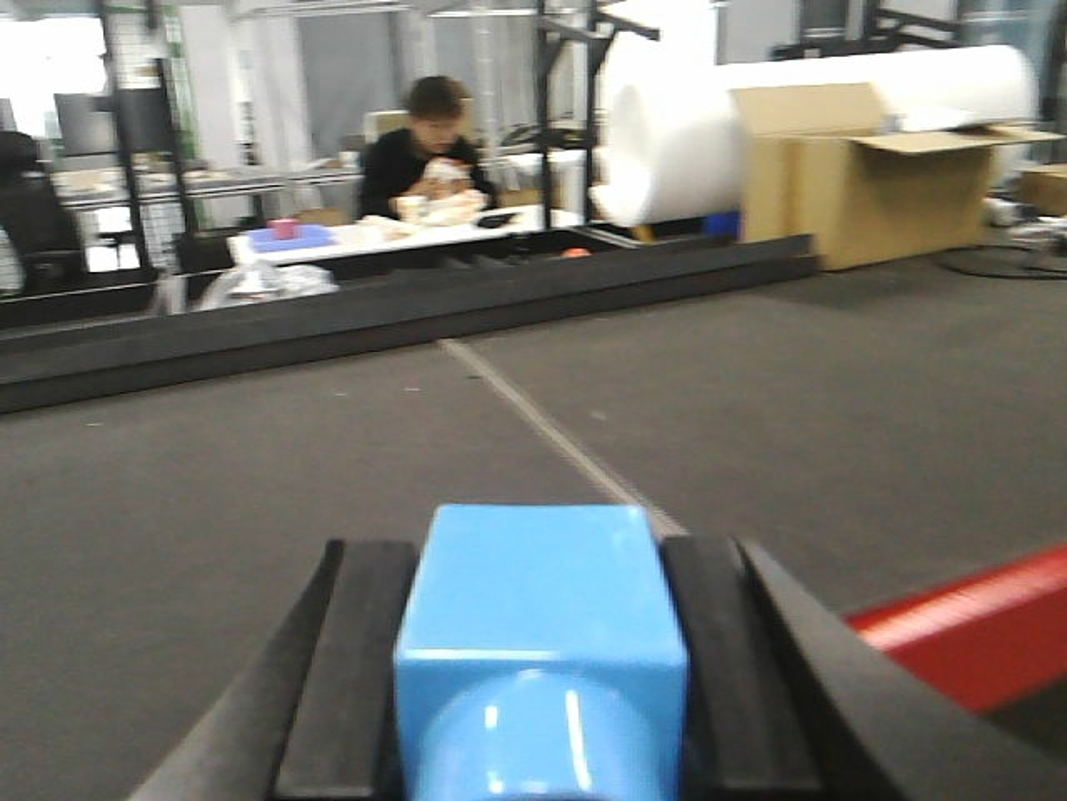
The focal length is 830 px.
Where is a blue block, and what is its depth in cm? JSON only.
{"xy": [542, 663], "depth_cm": 8.2}
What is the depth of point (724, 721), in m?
0.081
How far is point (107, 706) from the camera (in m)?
0.569
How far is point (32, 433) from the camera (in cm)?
106.6
